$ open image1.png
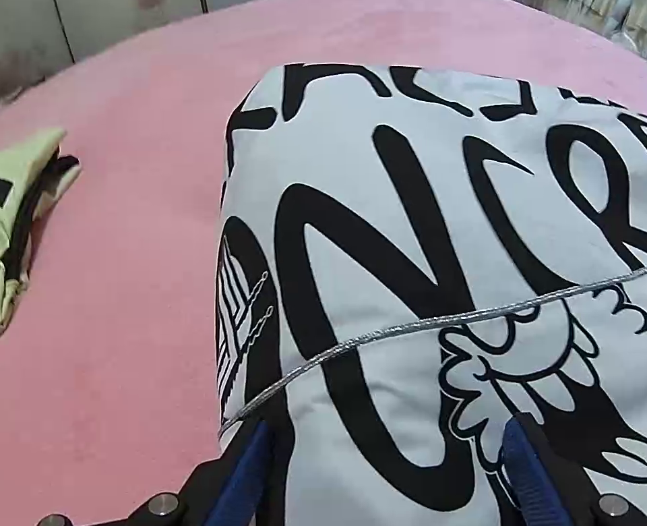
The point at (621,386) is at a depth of 10.7 cm.
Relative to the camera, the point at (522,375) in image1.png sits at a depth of 11.1 cm.
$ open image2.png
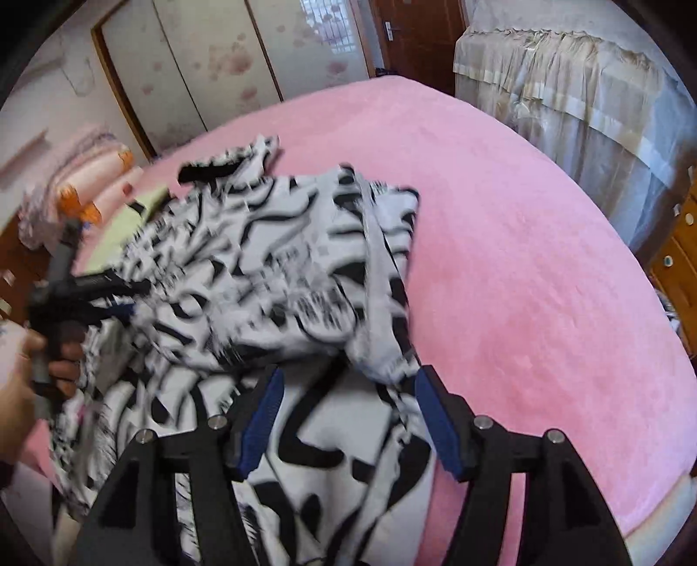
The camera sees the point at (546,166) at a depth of 29.6 cm.
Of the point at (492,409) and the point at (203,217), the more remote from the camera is the point at (203,217).
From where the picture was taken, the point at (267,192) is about 38.1 cm away.
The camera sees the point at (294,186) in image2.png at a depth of 37.3 cm.
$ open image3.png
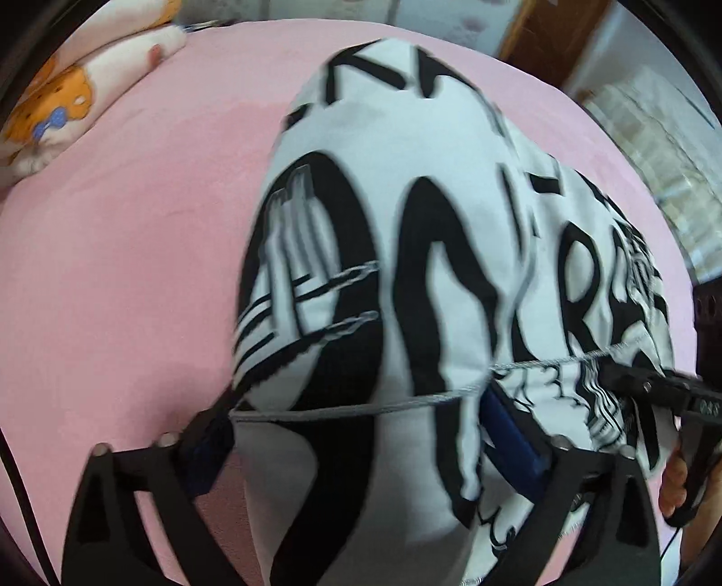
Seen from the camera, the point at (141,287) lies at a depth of 15.0 cm.
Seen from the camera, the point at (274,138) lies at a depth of 22.5 cm.
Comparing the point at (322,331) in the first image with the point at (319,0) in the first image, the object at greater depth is the point at (319,0) in the first image.
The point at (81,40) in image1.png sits 162.5 cm from the camera.
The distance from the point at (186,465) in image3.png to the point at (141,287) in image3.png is 14.8 cm.
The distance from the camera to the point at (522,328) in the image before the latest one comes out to 17.5 cm.
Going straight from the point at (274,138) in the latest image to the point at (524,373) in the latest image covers 28.0 cm.
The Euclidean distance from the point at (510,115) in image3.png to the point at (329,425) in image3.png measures 55.4 cm.
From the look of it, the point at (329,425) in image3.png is 7.0 cm from the camera.
